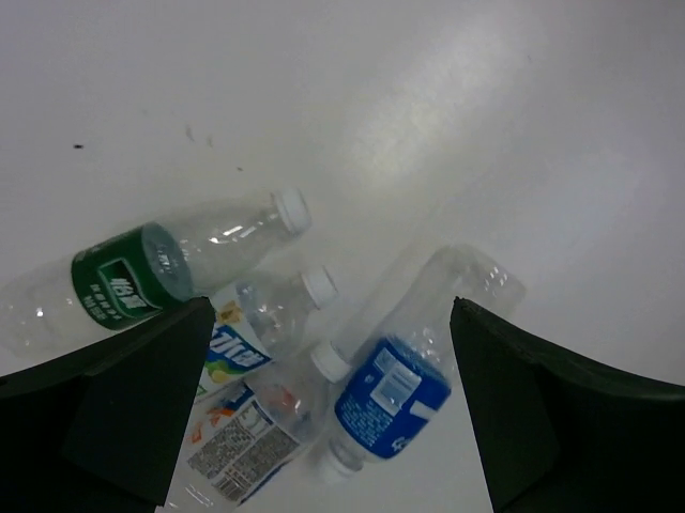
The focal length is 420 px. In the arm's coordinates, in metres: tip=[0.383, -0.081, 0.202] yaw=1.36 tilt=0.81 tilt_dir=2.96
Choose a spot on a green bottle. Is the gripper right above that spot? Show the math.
Green bottle: pixel (130, 280)
Spot straight below the gripper: (343, 266)
Offset right in the picture ≈ -0.139 m
Offset up in the picture ≈ -0.003 m
Picture right, in the arm's axes = (cos(yaw), sin(yaw)) = (cos(1.36), sin(1.36)) = (0.209, 0.978)
Picture up, in the arm's axes = (-sin(yaw), cos(yaw)) = (-0.978, 0.209)
Move = offset right × picture right + offset up × picture up = -0.139 × (0.209, 0.978) + (-0.003) × (-0.978, 0.209) = (-0.026, -0.137) m
New position = tip + move = (0.383, -0.081) + (-0.026, -0.137) = (0.357, -0.218) m
Length of the move = √((-0.026)² + (-0.137)²) = 0.139 m
Lined up (within 0.02 m)? 0.139 ≥ 0.02, so no
